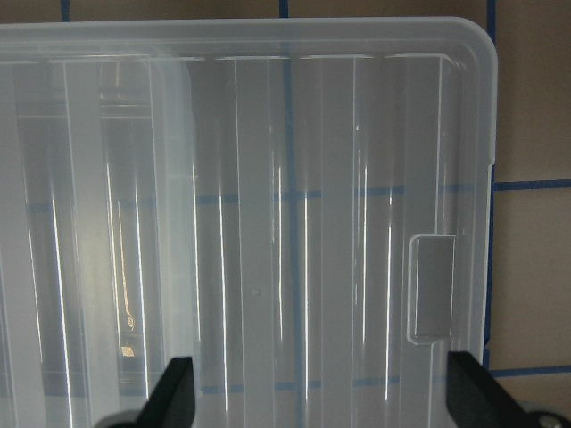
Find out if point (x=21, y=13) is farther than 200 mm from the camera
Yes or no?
yes
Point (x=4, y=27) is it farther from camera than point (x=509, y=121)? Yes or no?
no
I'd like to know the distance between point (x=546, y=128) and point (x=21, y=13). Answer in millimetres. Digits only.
613
